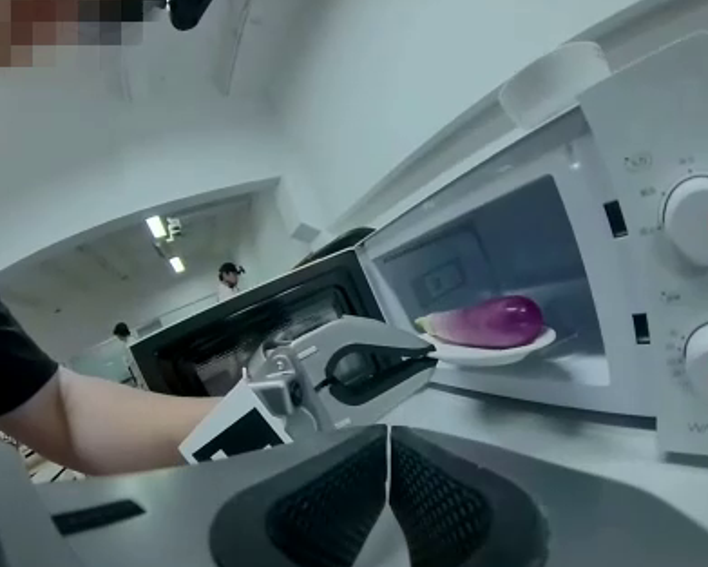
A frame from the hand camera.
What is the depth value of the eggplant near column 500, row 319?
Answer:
19.2 cm
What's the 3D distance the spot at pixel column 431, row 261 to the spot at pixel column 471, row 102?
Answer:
104.9 cm
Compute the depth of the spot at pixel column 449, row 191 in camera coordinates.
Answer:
23.7 cm
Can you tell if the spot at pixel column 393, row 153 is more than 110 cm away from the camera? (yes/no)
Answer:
yes
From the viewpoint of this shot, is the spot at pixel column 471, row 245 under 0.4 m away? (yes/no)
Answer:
no
